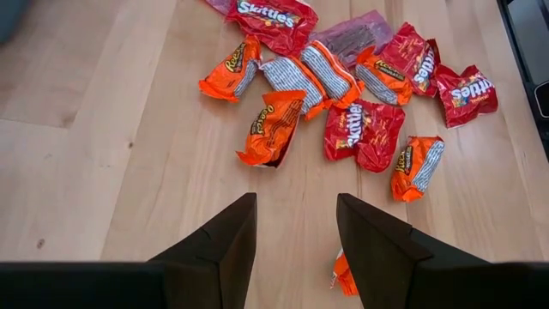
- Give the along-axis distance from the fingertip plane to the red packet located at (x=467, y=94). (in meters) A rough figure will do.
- 0.20 m.
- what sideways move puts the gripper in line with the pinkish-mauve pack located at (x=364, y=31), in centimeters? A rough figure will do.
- Right 9 cm.
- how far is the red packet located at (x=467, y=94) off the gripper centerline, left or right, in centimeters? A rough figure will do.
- Right 19 cm.
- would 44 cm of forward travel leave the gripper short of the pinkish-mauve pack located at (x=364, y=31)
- No.
